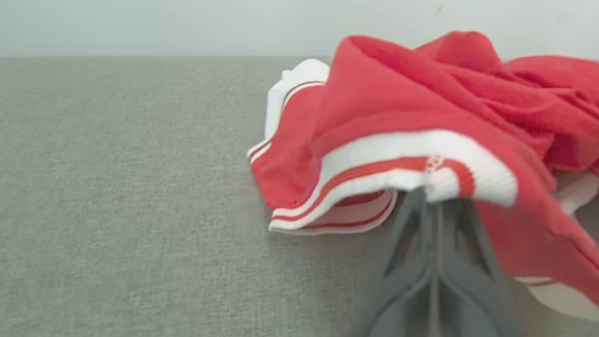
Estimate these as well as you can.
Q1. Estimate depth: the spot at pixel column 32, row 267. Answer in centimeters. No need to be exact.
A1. 25 centimeters.

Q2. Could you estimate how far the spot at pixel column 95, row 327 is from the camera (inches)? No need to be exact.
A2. 9 inches.

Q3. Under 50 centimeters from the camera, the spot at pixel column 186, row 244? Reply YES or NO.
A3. YES.

